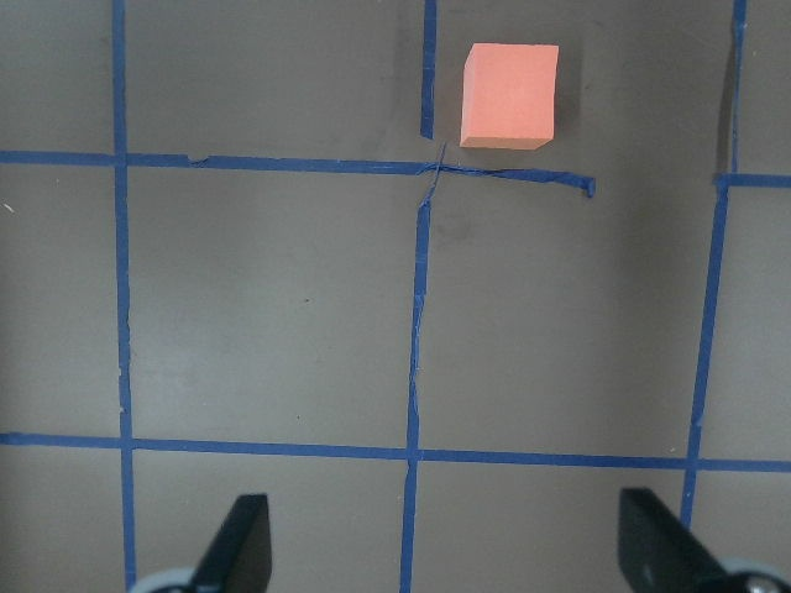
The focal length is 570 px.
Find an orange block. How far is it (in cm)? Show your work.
Location: (509, 79)
Endpoints: (507, 148), (512, 44)
Size in pixels = √((512 − 507)² + (148 − 44)²) = 104 px
Actual size ≈ 6.9 cm
Distance from the camera = focal length × actual size ÷ size in pixels = 570 × 6.9 ÷ 104 = 37.8 cm
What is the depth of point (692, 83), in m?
0.44
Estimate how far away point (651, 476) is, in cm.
48.9
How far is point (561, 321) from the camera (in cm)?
47.1
